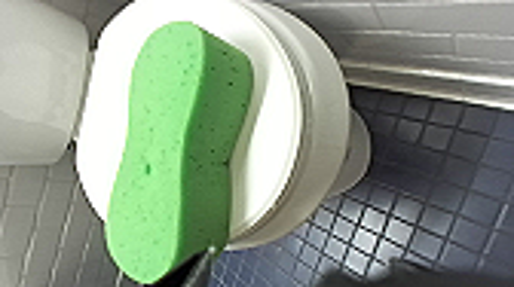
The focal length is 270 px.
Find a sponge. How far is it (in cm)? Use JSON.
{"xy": [178, 145], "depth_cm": 21.7}
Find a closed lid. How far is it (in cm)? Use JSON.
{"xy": [279, 154], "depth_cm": 23.0}
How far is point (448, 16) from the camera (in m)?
0.295
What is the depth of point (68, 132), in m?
0.537
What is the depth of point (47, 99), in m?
0.480
